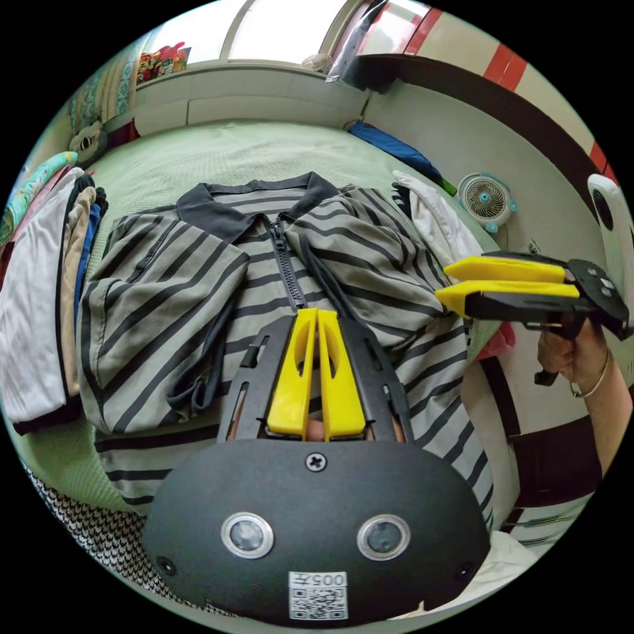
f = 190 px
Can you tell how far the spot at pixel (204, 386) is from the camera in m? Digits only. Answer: 0.117
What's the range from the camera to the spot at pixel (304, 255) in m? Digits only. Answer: 0.186
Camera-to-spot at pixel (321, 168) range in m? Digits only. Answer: 0.333
